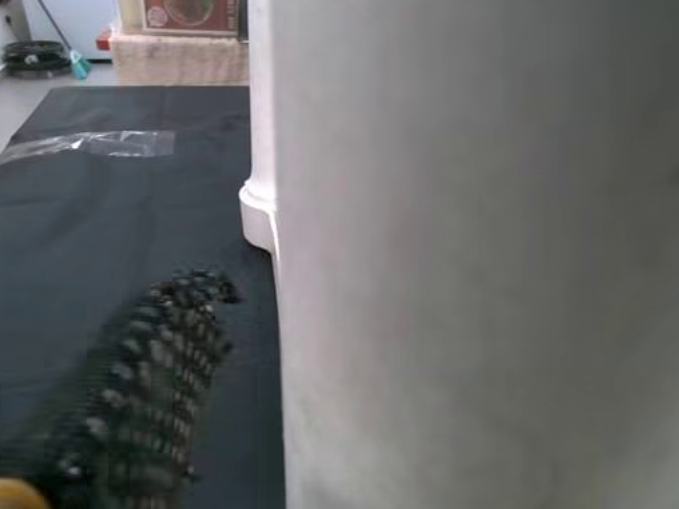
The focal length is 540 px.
(1) How far away does the leg at x=504, y=247 sit from the point where this was shot?
Solution: approximately 5.3 centimeters
(2) Which of the spot at x=135, y=54 and the spot at x=102, y=397 is at the greater distance from the camera?
Solution: the spot at x=135, y=54
(3) need distance the spot at x=479, y=438 to the leg at x=504, y=247
Solution: approximately 2.3 centimeters
(4) Compared with the spot at x=479, y=438, is the spot at x=54, y=325 closer to the camera? Yes or no?
Solution: no
(5) Tell me how far it is between the spot at x=135, y=54 and the spot at x=590, y=441.
Solution: approximately 117.5 centimeters
(6) Depth estimate for the spot at x=119, y=426, please.
Solution: approximately 6.4 centimeters
(7) I want to know how far the spot at x=643, y=318 is from the camera.
Solution: approximately 5.5 centimeters
